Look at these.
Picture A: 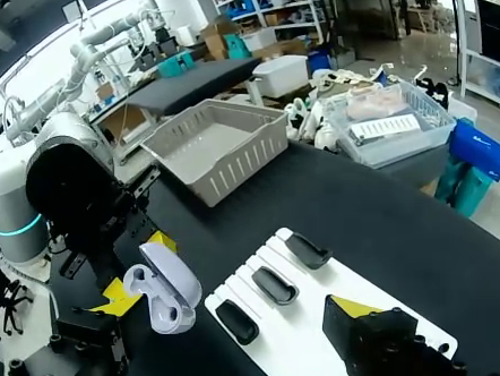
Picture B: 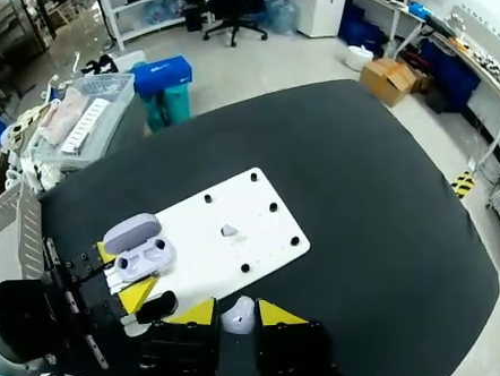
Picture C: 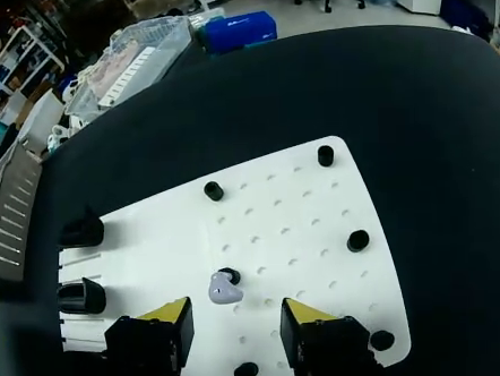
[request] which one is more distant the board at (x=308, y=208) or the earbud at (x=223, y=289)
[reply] the board
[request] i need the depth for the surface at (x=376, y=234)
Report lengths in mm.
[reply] 129mm
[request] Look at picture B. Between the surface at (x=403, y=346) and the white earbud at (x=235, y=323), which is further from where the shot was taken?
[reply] the surface at (x=403, y=346)
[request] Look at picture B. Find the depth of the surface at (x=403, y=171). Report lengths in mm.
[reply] 417mm
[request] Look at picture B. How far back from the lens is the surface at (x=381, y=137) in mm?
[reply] 460mm
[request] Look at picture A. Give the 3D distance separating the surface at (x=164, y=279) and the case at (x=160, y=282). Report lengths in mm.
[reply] 3mm
